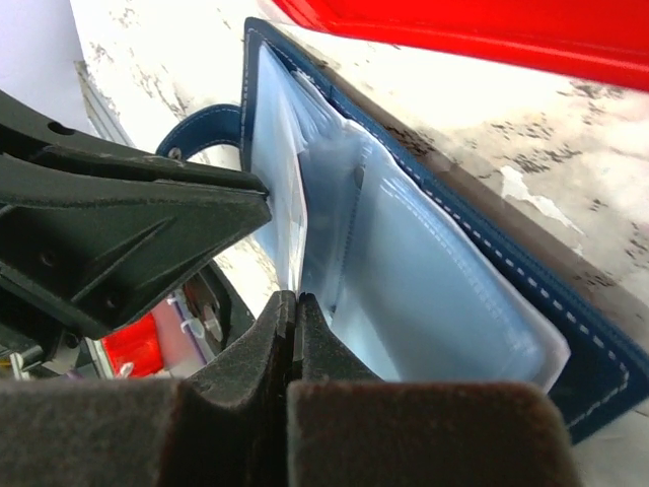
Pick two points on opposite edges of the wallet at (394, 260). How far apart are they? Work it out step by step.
True size ≈ 16.7 cm
Opposite edges: (217, 105), (591, 433)
Apparent size = √((591 − 217)² + (433 − 105)²) = 497 px
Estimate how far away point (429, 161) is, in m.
0.114
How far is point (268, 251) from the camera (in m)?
0.217
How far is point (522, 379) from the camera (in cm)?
9.9
